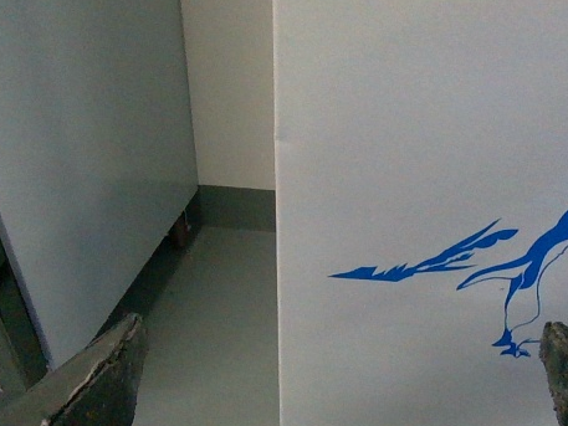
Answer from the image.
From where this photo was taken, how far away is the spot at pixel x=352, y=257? roughly 12.2 inches
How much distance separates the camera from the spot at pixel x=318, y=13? roughly 9.3 inches
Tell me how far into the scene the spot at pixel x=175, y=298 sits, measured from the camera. roughly 36.6 inches
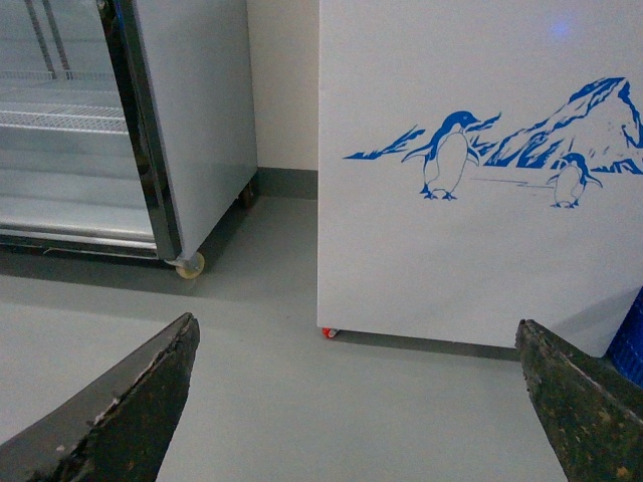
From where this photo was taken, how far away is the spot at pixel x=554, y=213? roughly 20.6 inches
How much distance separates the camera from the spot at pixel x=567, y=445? roughly 3.2 inches
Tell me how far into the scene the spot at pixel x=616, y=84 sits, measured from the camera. roughly 17.2 inches
